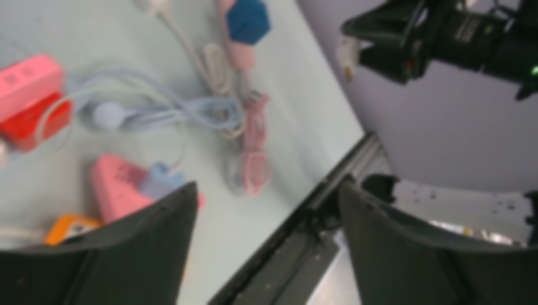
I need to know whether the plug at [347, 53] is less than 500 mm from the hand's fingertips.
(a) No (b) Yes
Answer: b
